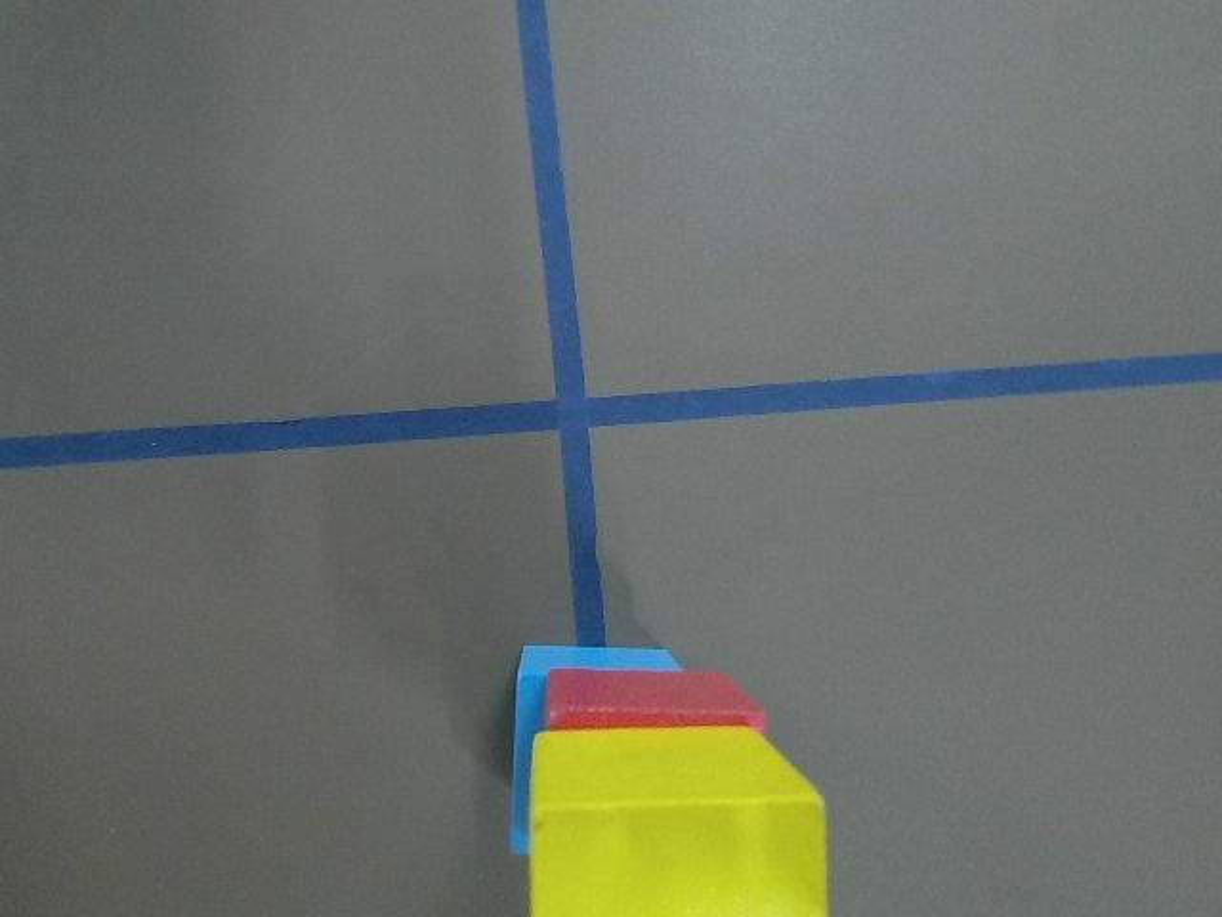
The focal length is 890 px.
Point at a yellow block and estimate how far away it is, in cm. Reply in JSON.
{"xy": [655, 822], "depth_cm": 16.1}
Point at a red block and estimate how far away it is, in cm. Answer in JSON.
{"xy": [587, 698], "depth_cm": 21.7}
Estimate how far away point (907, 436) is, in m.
0.308
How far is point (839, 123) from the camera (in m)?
0.311
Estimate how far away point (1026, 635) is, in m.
0.308
